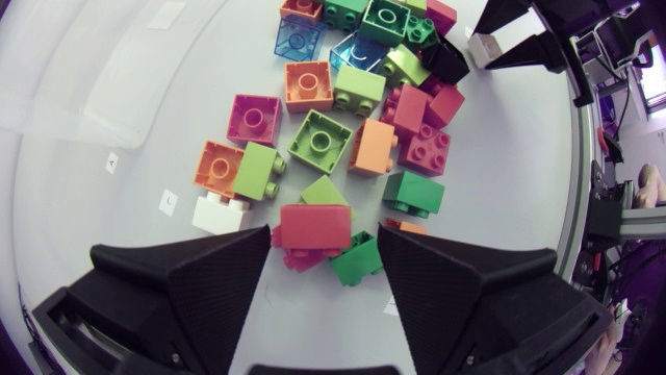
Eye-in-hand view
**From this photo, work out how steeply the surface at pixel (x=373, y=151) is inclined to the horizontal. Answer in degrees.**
1 degree.

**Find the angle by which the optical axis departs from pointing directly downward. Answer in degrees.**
6 degrees.

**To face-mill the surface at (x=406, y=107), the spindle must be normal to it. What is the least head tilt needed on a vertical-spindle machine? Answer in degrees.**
3 degrees.

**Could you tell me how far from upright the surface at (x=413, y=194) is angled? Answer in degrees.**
89 degrees.

